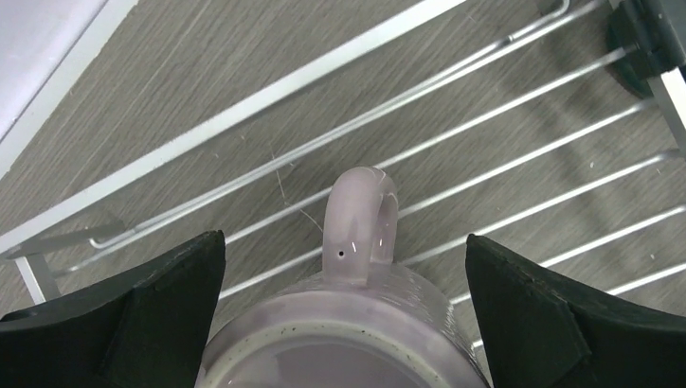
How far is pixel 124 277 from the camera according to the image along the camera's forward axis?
10.1 cm

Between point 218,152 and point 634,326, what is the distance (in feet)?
0.78

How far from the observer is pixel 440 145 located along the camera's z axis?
0.23 meters

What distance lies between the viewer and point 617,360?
0.206 feet

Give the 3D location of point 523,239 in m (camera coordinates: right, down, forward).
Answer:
(0.101, 0.026, 0.226)

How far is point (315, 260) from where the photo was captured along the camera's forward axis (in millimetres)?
250

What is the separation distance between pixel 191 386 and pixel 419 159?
0.534 ft

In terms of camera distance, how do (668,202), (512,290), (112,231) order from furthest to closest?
(112,231)
(668,202)
(512,290)

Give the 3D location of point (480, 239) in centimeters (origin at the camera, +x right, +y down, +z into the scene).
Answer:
(4.5, 1.5, 13.2)

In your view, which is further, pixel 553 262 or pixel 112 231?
pixel 112 231

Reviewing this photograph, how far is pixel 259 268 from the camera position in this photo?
258 millimetres

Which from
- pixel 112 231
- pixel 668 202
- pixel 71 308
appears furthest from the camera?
pixel 112 231

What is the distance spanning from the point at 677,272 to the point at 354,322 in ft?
0.69

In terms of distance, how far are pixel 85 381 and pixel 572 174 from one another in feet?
0.75

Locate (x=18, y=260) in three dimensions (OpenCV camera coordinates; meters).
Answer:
(-0.163, 0.034, 0.207)

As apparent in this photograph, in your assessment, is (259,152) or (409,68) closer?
(409,68)

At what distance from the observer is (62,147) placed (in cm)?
28.0

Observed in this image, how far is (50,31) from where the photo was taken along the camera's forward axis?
0.28 meters

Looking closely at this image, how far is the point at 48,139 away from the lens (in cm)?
28.2

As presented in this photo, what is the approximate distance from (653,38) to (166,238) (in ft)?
0.89

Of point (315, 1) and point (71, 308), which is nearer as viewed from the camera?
point (71, 308)

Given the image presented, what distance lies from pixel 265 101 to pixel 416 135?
0.356 ft

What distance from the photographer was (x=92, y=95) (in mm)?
273
